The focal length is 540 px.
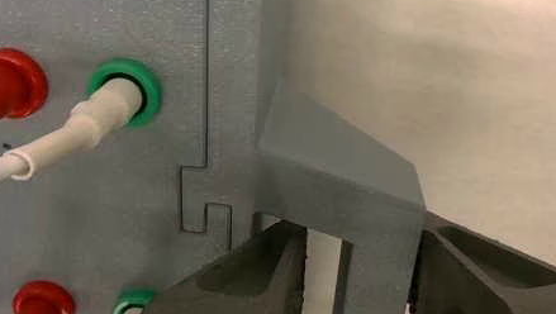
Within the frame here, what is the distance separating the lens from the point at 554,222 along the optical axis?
0.693 ft

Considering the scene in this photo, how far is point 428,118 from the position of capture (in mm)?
198

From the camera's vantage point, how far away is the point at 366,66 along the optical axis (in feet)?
0.630

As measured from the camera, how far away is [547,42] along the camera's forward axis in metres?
0.180

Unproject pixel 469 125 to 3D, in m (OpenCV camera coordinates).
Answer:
(0.072, -0.012, 0.197)

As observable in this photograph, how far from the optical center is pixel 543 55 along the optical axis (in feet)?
0.597

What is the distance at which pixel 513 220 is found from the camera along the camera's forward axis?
0.213 metres

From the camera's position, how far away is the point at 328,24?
187mm

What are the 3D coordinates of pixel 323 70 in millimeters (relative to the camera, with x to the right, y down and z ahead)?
(17, -32, 195)

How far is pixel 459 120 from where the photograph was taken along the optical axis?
0.197m

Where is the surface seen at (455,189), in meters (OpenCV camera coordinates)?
(0.071, 0.013, 0.210)

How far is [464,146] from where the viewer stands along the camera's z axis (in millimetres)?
201
